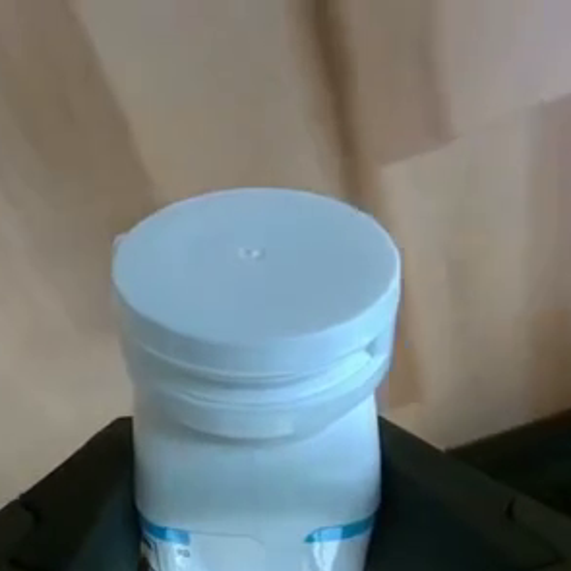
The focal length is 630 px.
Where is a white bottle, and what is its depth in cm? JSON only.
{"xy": [254, 446], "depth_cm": 8.0}
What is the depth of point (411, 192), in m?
0.135
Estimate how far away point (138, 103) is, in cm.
11.7
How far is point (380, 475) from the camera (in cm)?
8.7
